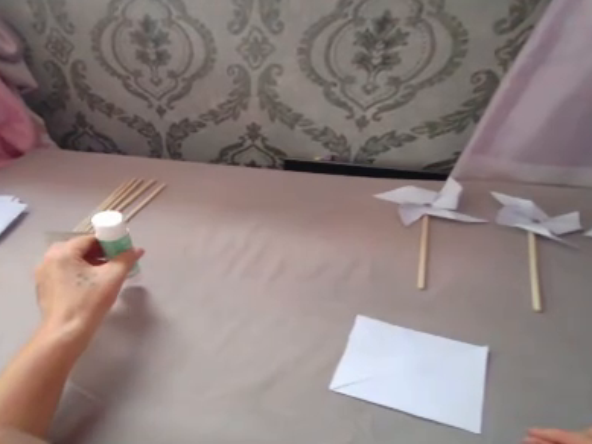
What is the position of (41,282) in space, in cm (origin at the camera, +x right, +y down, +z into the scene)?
(-20.1, 6.4, 34.9)

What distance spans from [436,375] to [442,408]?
0.04m

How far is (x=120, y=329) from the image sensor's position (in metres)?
0.42

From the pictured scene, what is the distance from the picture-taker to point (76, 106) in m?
0.89

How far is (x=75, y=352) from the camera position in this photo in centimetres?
31.2

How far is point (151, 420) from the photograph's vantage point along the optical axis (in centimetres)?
33.6

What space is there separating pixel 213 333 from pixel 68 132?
746 millimetres

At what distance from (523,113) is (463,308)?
14.27 inches

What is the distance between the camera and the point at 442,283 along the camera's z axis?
0.52m

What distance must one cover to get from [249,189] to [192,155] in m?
0.29

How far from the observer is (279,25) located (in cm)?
73.1

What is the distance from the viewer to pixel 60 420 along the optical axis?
1.061ft

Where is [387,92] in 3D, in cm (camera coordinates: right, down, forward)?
(12.6, -25.6, 79.1)

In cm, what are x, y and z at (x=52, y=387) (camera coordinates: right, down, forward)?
(-16.2, 14.7, 29.3)

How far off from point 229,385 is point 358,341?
0.12 m

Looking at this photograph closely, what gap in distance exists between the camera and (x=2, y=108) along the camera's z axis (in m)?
0.71

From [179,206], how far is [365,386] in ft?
1.21

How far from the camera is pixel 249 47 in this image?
75.8 centimetres
